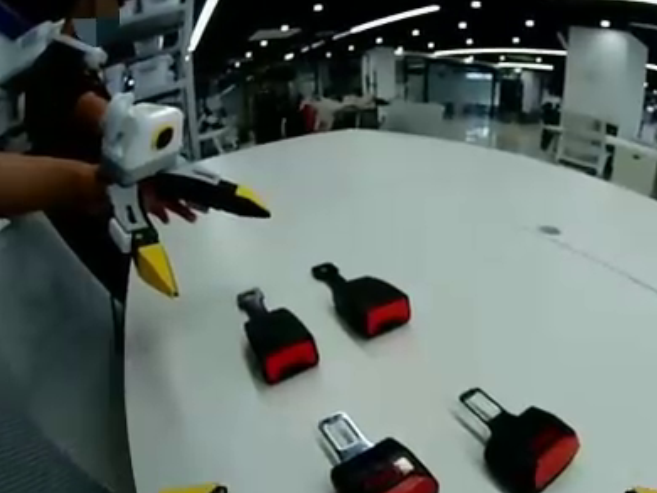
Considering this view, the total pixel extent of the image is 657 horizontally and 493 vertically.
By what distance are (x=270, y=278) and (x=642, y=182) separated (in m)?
2.709

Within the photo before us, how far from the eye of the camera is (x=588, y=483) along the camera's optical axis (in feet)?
0.471

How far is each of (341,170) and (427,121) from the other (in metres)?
1.024

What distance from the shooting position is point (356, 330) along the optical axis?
1.074 ft

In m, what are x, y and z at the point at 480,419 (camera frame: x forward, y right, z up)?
(0.206, 0.102, -0.117)

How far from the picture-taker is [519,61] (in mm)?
4889

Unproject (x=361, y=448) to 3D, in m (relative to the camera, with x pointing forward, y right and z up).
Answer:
(0.206, 0.017, -0.130)

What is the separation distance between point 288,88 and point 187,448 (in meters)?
6.610

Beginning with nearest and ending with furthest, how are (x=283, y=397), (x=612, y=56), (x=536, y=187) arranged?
(x=283, y=397) < (x=536, y=187) < (x=612, y=56)

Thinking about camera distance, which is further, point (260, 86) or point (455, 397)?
point (260, 86)

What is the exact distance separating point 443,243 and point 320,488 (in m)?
0.380

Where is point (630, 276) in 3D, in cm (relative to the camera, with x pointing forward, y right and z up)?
(35.8, 40.4, -2.1)

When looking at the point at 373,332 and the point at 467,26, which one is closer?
the point at 373,332

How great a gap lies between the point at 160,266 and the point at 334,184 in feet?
2.017

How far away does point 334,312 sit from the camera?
361 millimetres

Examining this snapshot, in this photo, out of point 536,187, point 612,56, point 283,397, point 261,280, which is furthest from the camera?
point 612,56

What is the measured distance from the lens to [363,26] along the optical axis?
5.950m

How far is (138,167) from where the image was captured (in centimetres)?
30.2

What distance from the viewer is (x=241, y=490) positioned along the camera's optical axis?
19.2 centimetres

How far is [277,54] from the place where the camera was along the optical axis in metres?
6.004

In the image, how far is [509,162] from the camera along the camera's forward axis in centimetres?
102.2

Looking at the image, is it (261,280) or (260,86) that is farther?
(260,86)

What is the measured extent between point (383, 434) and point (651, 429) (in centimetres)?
21.5
